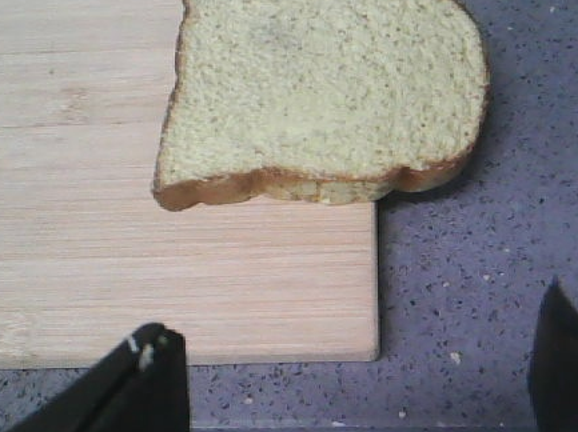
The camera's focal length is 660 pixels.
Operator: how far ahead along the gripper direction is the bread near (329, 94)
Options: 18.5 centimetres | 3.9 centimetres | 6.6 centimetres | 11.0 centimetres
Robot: 18.5 centimetres
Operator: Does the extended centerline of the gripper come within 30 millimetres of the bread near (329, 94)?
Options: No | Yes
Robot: Yes
